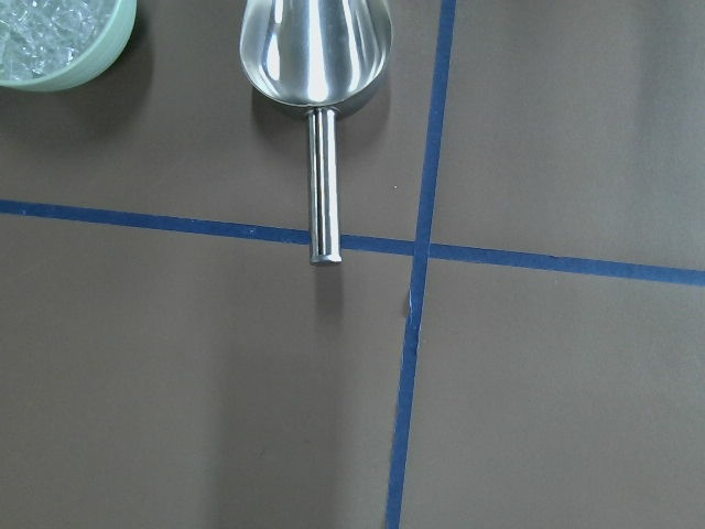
Input: the depth at point <459, 276>? Tell me briefly.
Output: The z-distance from the camera to point <459, 276> is 344 millimeters.
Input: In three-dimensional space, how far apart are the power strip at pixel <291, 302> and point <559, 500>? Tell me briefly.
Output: No power strip in view, so I can't say.
Input: Locate a steel scoop with one point.
Output: <316, 45>
